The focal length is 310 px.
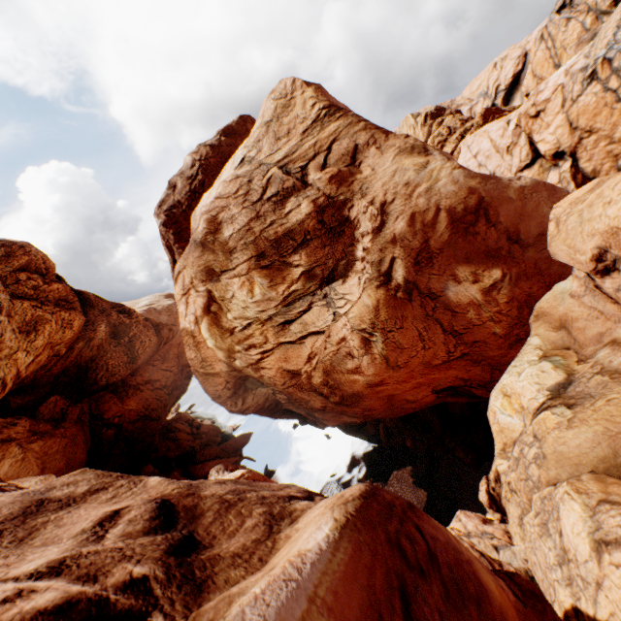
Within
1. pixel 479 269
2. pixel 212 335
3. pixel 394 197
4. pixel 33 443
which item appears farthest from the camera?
pixel 33 443

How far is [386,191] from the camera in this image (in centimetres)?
1884

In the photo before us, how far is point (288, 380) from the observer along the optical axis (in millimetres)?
20234

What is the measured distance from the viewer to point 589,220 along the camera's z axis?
8.38 m

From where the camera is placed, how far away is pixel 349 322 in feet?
59.4

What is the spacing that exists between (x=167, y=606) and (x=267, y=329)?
17958 mm

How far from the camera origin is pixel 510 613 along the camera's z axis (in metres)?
5.23

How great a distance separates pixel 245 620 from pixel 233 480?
4.02m

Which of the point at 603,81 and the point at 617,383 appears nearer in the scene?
the point at 617,383

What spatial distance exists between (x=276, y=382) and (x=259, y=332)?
353cm

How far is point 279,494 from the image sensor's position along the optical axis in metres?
5.59

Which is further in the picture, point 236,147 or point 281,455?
point 236,147

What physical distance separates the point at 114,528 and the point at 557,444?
1142cm

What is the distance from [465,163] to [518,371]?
178 ft

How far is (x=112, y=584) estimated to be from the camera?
2.67m

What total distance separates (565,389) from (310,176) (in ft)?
60.9

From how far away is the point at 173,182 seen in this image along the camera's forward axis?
4481 centimetres

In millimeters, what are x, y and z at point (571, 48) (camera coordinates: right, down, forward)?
(31793, -31911, 37750)

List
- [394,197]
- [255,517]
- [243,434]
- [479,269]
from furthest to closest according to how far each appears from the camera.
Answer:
1. [243,434]
2. [394,197]
3. [479,269]
4. [255,517]

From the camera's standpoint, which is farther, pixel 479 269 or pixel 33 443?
pixel 33 443

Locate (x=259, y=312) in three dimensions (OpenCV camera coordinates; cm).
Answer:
(-340, 16, 2072)

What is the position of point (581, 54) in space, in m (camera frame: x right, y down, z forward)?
(25.44, -23.98, 29.12)

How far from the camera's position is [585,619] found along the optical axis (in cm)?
641
